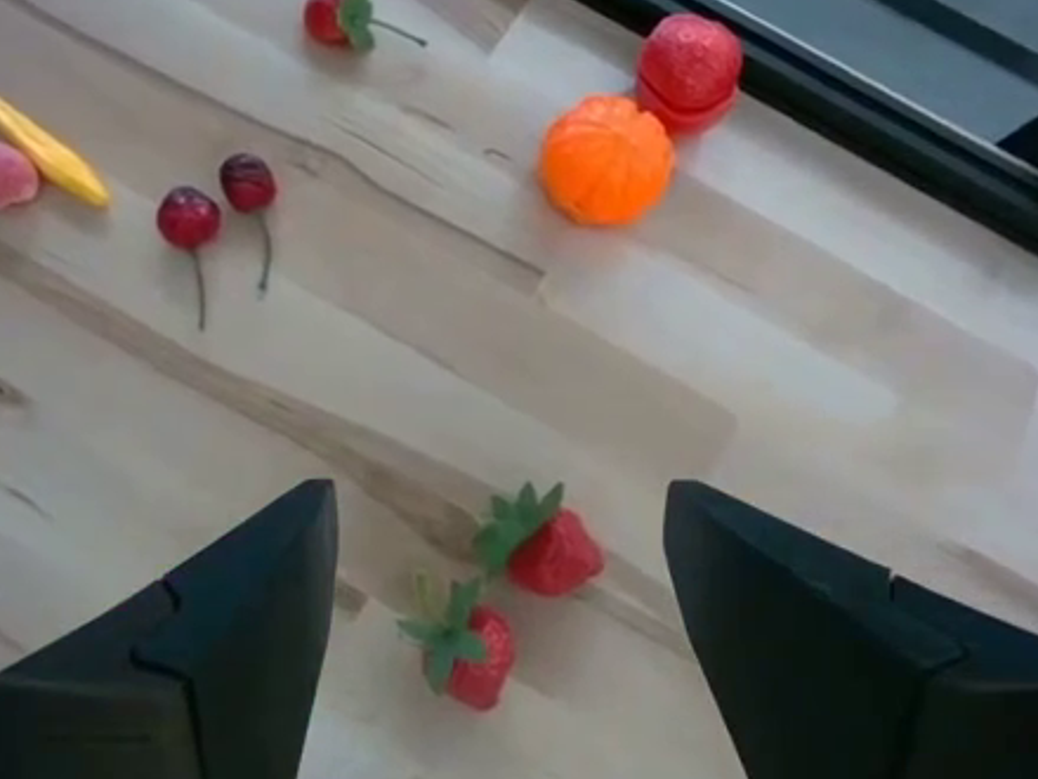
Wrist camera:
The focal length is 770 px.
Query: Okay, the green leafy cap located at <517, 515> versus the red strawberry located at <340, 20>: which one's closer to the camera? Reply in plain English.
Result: Of the green leafy cap located at <517, 515> and the red strawberry located at <340, 20>, the one in front from the camera's view is the green leafy cap.
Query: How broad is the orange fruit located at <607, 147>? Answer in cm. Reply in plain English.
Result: The width of the orange fruit located at <607, 147> is 5.0 cm.
